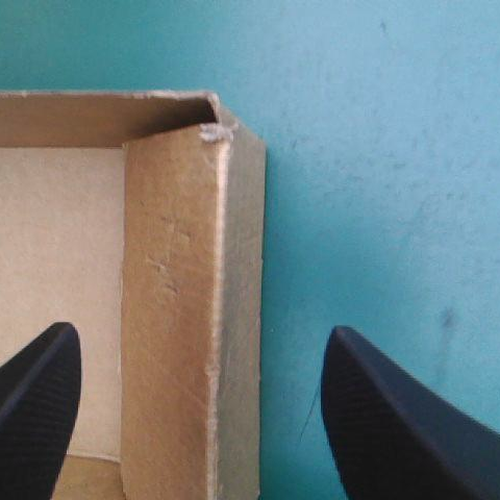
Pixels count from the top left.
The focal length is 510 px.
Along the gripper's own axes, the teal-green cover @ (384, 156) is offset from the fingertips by 9.0 cm to the right, 1.6 cm up and 14.2 cm forward.
